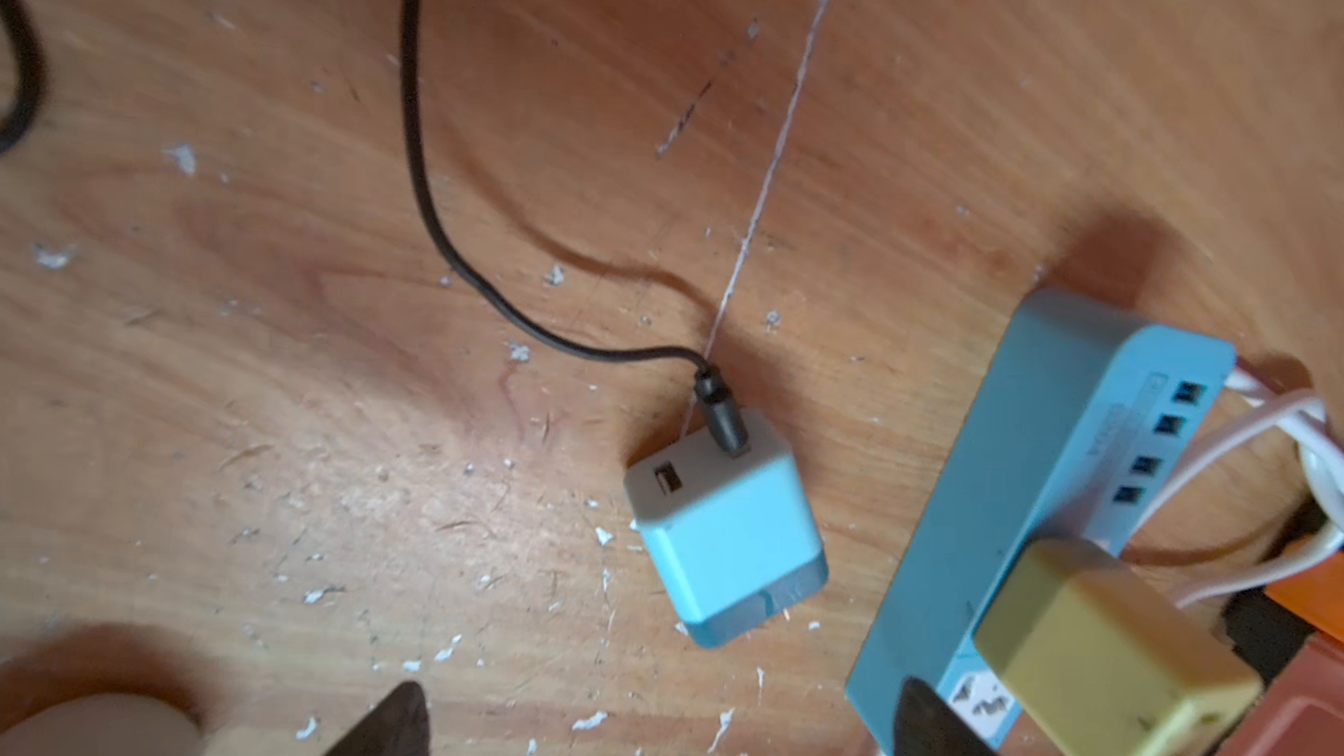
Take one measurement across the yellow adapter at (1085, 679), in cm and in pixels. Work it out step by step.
Actual size ≈ 4.4 cm
Opposite edges: (1040, 725), (1166, 599)
Size in pixels = sqrt((1166 - 1040)^2 + (725 - 599)^2) = 178 px
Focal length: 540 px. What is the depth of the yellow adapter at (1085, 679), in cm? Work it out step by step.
Distance from the camera = focal length * actual size / size in pixels = 540 * 4.4 / 178 = 13.3 cm
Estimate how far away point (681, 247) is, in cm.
12.4
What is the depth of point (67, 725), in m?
0.117
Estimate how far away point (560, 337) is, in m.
0.124
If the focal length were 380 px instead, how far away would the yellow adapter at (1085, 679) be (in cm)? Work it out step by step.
Distance from the camera = focal length * actual size / size in pixels = 380 * 4.4 / 178 = 9.4 cm
